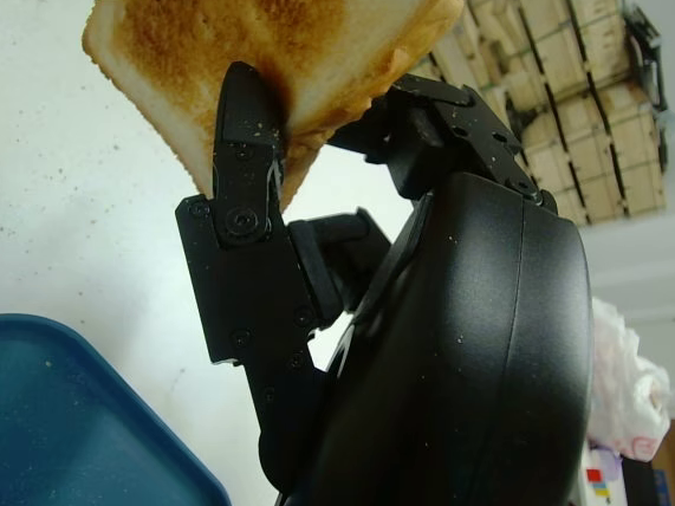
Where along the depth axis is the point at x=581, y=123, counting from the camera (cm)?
Depth: 255.9 cm.
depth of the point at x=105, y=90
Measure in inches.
Around 7.7 in.
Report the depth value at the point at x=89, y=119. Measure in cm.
It's 18.5 cm away.
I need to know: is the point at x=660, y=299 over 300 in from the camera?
No.
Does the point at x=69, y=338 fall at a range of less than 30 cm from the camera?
Yes.
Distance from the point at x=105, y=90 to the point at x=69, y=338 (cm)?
~13.6 cm
